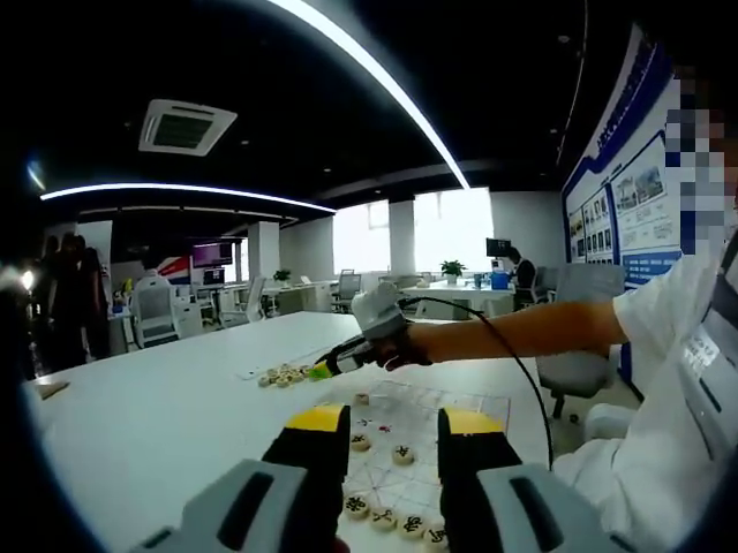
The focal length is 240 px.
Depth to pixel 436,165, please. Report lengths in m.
The depth is 3.92m.

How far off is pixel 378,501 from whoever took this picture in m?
The depth is 0.18m.

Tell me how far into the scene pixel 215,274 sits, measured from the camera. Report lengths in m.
Depth: 2.68m.

